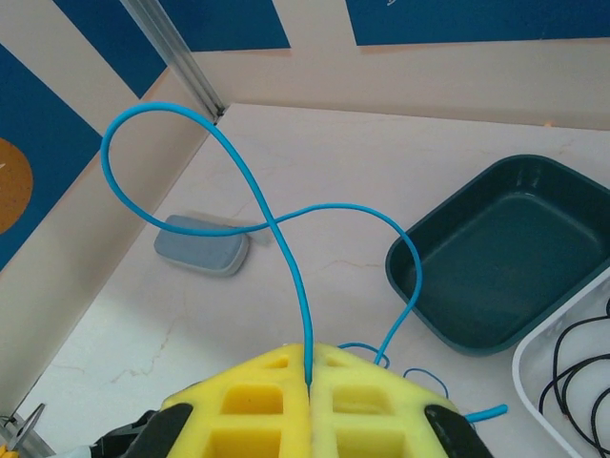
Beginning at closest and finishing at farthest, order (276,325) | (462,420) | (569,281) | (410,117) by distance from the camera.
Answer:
(462,420)
(569,281)
(276,325)
(410,117)

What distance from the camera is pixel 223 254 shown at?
0.57 meters

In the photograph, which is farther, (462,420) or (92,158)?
(92,158)

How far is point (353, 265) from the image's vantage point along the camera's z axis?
0.53 meters

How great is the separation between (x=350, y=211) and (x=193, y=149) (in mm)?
465

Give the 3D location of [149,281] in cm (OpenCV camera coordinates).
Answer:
(-26.5, 9.1, 64.4)

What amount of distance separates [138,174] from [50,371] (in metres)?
0.39

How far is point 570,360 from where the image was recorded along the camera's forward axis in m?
0.38

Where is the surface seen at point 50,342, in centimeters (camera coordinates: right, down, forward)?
(-46.4, 20.7, 68.0)

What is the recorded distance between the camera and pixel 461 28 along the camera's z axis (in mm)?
486

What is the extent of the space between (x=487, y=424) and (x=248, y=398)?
402 mm

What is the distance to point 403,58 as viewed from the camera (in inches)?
22.17

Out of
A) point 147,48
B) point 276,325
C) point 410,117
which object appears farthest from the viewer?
point 147,48

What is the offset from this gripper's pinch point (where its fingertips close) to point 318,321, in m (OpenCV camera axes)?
(0.020, 0.090, 0.409)

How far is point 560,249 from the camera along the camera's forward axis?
440 mm

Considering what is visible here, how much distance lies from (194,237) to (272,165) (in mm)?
195

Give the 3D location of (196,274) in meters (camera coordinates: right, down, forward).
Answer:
(-0.175, 0.075, 0.618)

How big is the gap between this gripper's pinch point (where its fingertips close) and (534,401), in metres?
0.39

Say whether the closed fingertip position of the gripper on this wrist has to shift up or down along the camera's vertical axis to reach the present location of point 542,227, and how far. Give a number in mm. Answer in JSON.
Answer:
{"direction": "up", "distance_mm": 35}

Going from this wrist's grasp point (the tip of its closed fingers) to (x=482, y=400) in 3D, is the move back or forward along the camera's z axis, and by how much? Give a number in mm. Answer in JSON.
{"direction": "forward", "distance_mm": 298}

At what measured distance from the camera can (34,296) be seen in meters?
0.64

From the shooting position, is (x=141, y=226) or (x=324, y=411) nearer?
(x=324, y=411)

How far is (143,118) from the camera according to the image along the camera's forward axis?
0.75 m

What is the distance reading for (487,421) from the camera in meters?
0.38

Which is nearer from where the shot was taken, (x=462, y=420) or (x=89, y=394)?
(x=462, y=420)

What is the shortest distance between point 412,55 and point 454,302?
0.36 metres

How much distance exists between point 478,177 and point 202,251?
40.7cm
